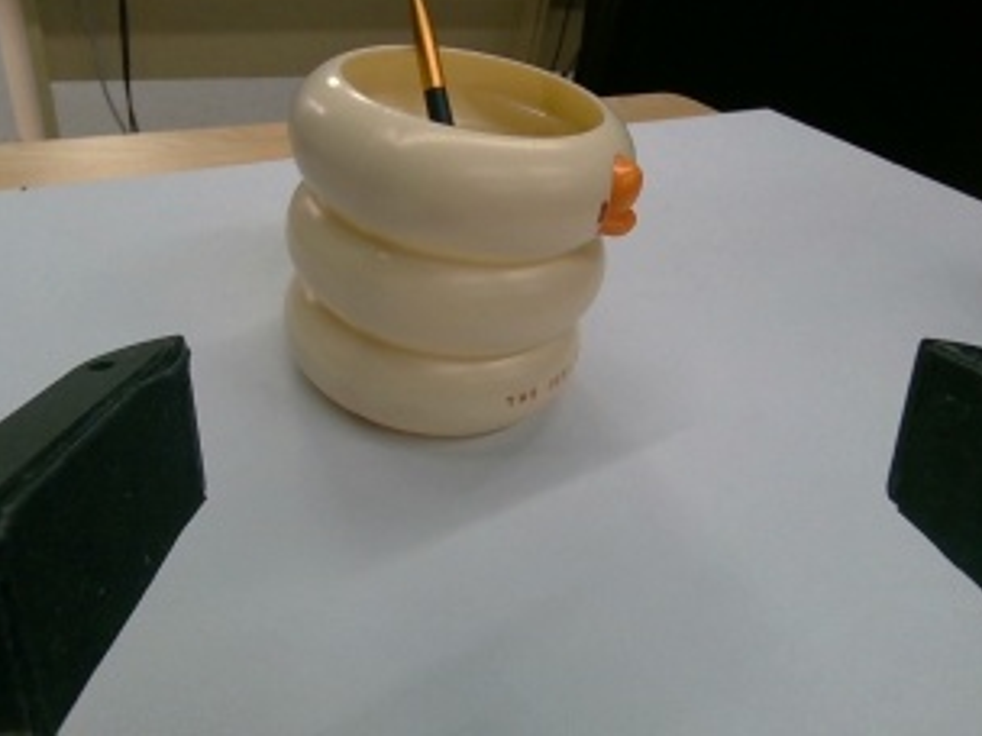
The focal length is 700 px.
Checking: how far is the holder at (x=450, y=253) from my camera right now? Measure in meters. That's 0.184 meters.
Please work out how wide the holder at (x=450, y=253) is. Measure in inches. Something like 3.8 inches.
